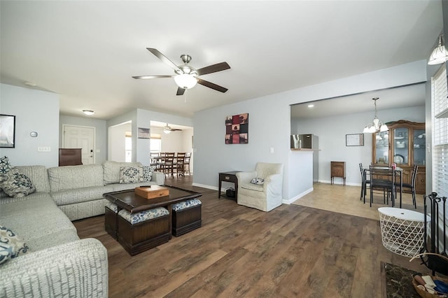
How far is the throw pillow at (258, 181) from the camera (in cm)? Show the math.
Edge pixels: (251, 180), (264, 182)
Actual size: about 27.3 cm
Size in pixels = sqrt((264 - 251)^2 + (182 - 180)^2) = 13 px
Focal length: about 180 px
Depth = focal length * actual size / size in pixels = 180 * 27.3 / 13 = 378.0 cm
